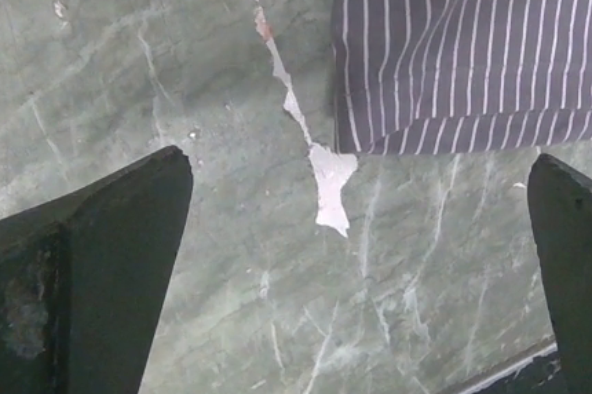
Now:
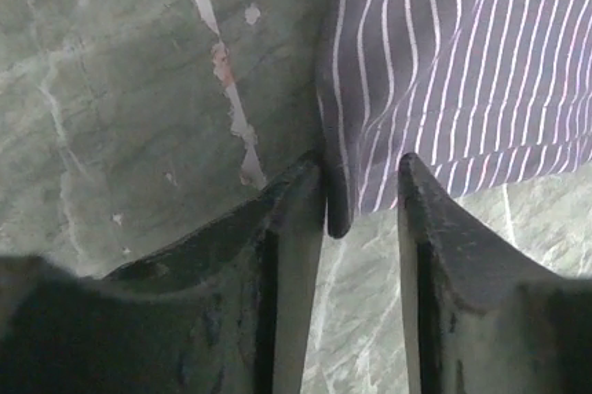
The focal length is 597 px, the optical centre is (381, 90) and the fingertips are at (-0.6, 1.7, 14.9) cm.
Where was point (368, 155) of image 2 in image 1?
[388, 103]
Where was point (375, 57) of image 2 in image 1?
[379, 17]
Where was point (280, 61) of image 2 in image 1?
[307, 23]
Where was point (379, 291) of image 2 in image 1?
[418, 232]
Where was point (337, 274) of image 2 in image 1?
[376, 209]
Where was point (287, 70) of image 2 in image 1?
[313, 30]
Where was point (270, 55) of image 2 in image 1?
[299, 18]
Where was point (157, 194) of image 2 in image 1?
[220, 120]
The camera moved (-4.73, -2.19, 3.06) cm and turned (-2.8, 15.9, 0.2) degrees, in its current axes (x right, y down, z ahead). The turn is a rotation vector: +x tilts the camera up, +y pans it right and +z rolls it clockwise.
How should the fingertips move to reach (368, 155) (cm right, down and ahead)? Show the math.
Same point in image 1: (388, 103)
Lens distortion: small
Corrected for the turn = (388, 103) rotated by (2.8, -15.9, -0.2) degrees = (218, 74)
Parallax in x = 218 - 368 = -150 px
Pixels from centre = 218 - 381 = -163 px
Depth = (focal length * move right - pixels from centre * move ahead) / parallax = (597 * (-4.73) - (-163) * 3.06) / (-150) = (-2823.81 - (-498.78)) / (-150) = -2325.03 / (-150) = 15.5 cm
Right of the camera = (x - centre x) * depth / focal length = (368 - 381) * 15.5 / 597 = -0.3 cm
Down from the camera = (y - centre y) * depth / focal length = (155 - 90) * 15.5 / 597 = 1.7 cm
From the fingertips = (right, down, depth) - fingertips = (-0.3, 1.7, 15.5) - (-0.6, 1.7, 14.9) = (0.3, 0.0, 0.6) cm
Between the fingers? yes
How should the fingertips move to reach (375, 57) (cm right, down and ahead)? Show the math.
Same point in image 1: (379, 17)
Lens distortion: small
Corrected for the turn = (379, 17) rotated by (2.8, -15.9, -0.2) degrees = (208, -16)
Parallax in x = 208 - 375 = -167 px
Pixels from centre = 208 - 381 = -173 px
Depth = (focal length * move right - pixels from centre * move ahead) / parallax = (597 * (-4.73) - (-173) * 3.06) / (-167) = (-2823.81 - (-529.38)) / (-167) = -2294.43 / (-167) = 13.7 cm
Right of the camera = (x - centre x) * depth / focal length = (375 - 381) * 13.7 / 597 = -0.1 cm
Down from the camera = (y - centre y) * depth / focal length = (57 - 90) * 13.7 / 597 = -0.8 cm
From the fingertips = (right, down, depth) - fingertips = (-0.1, -0.8, 13.7) - (-0.6, 1.7, 14.9) = (0.5, -2.5, -1.2) cm
Between the fingers? no
